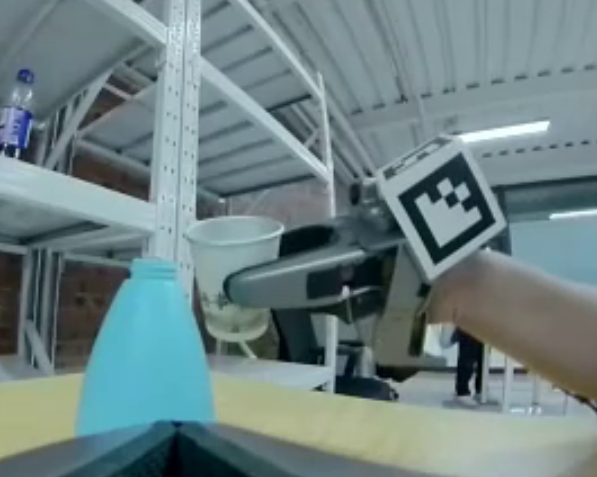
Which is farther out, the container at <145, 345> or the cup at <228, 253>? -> the cup
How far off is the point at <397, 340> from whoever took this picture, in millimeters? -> ~255 millimeters
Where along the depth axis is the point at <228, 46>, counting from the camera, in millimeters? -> ~1217 millimeters
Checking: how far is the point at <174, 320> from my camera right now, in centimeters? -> ~15.8 centimeters
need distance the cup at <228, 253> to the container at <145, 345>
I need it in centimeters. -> ~9.9 centimeters
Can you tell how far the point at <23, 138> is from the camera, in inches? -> ~16.8 inches
